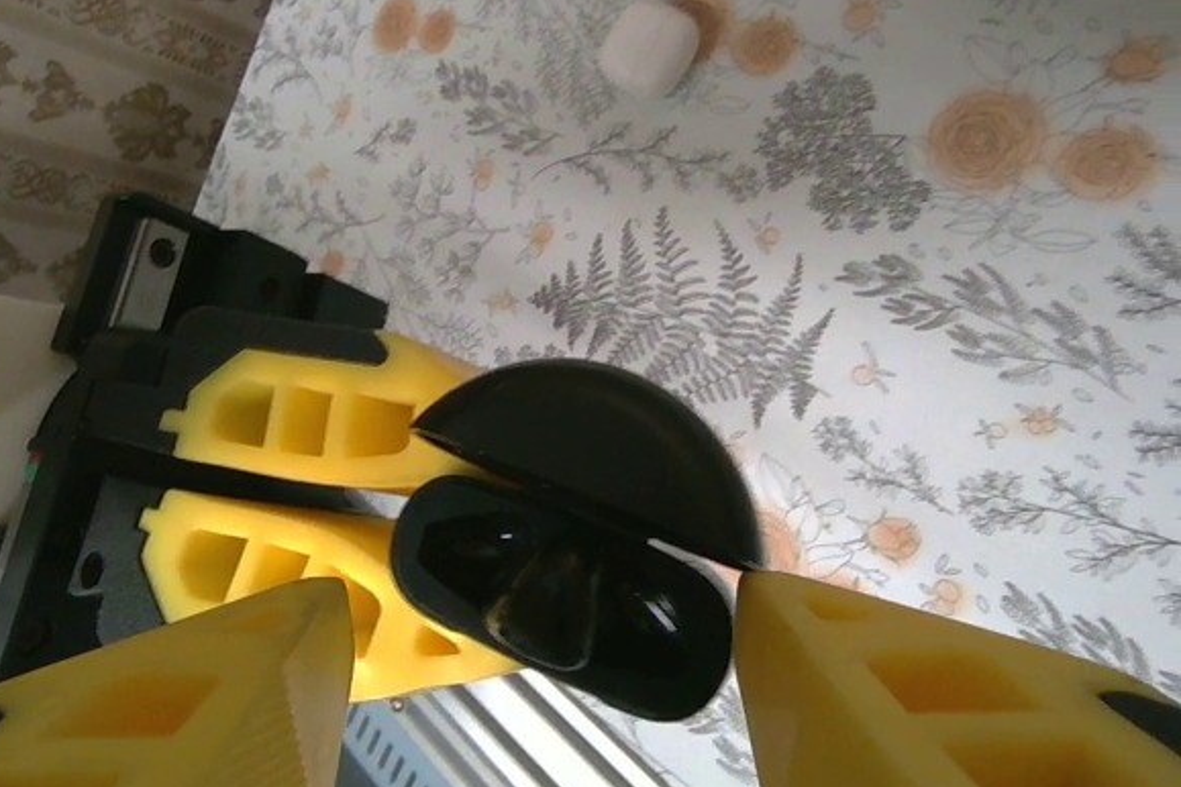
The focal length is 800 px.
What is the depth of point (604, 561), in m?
0.102
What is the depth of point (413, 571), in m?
0.109
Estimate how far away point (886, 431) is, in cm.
32.2
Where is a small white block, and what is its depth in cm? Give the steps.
Location: (647, 51)
Endpoints: (626, 89), (674, 6)
Size in the image = sqrt((674 - 626)^2 + (89 - 6)^2) = 96 px
Real size: about 4.4 cm
Distance = focal length * real size / size in the image = 800 * 4.4 / 96 = 36.7 cm
